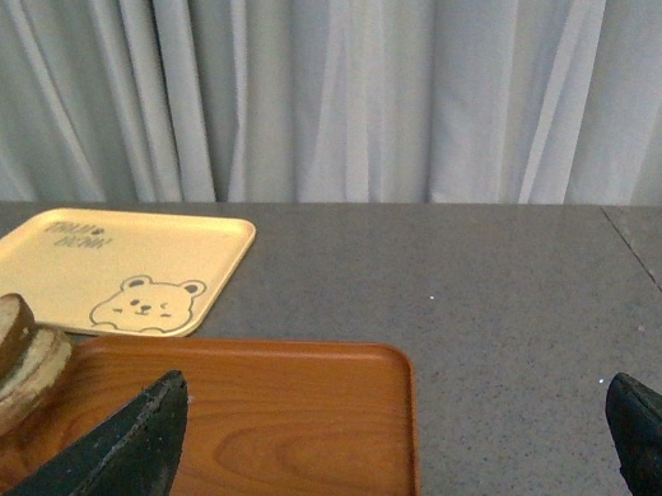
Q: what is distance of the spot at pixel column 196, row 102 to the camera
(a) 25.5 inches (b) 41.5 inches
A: a
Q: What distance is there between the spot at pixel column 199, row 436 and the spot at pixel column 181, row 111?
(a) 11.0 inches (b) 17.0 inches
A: b
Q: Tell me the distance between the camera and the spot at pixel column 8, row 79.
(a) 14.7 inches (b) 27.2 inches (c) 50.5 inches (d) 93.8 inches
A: b
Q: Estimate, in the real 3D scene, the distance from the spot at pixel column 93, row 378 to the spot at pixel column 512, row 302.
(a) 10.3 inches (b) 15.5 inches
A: b
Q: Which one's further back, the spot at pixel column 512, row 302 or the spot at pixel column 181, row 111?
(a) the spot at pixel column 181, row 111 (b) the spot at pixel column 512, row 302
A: a
